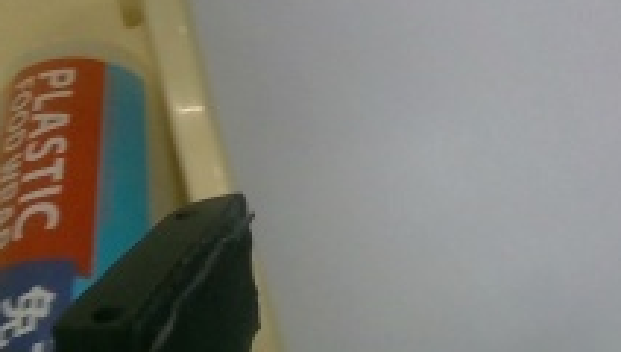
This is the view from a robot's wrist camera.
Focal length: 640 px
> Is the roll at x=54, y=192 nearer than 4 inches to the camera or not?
No.
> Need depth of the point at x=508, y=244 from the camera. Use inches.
12.3 inches.
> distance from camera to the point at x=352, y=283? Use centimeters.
30.2 centimeters.
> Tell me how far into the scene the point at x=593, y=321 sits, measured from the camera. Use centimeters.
31.0 centimeters.
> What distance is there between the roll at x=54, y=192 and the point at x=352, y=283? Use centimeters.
14.3 centimeters.
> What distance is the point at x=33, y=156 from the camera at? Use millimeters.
222 millimeters.
